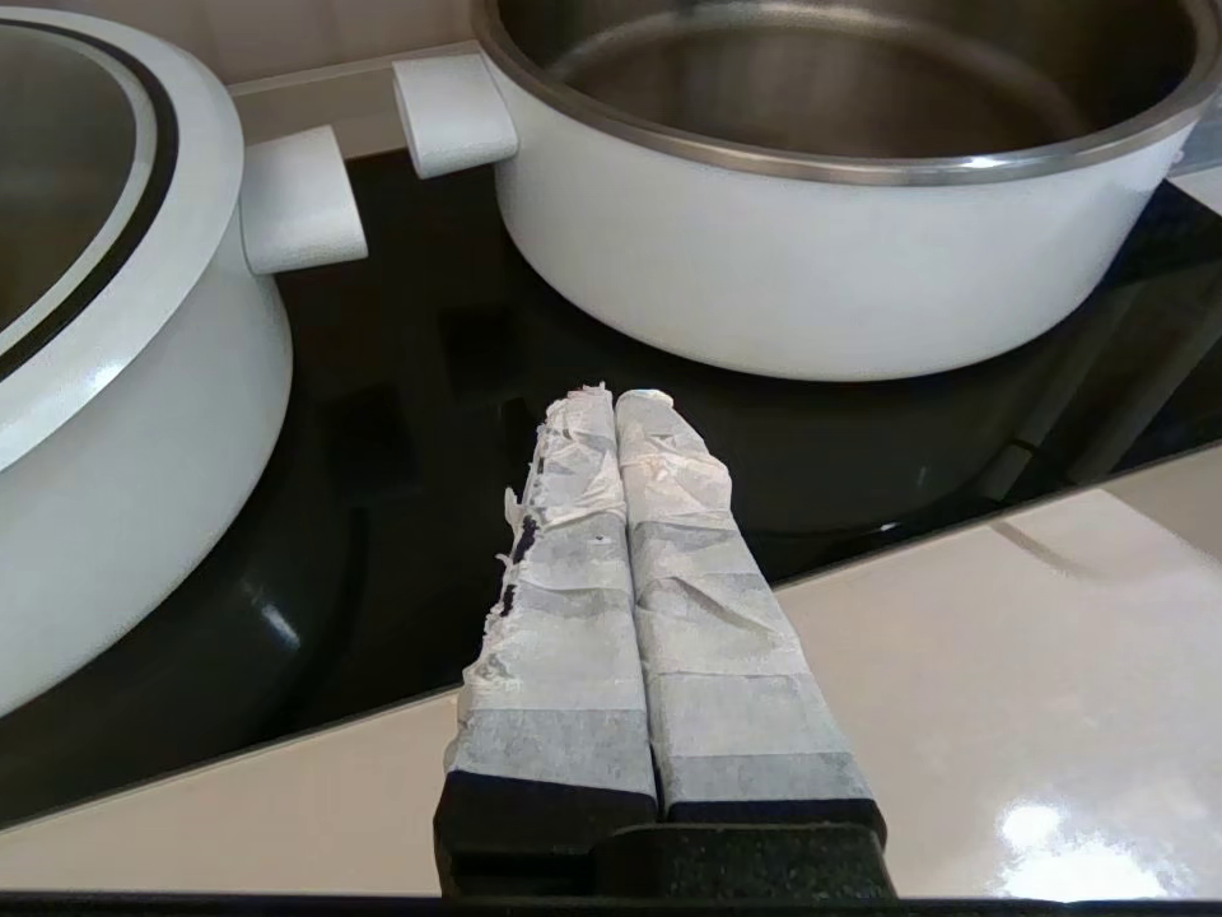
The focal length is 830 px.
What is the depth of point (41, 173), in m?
0.353
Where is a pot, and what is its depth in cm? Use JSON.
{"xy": [811, 282], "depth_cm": 32.4}
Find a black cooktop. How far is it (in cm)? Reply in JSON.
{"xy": [391, 419], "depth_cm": 36.8}
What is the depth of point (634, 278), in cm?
35.8
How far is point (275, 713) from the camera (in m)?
0.284
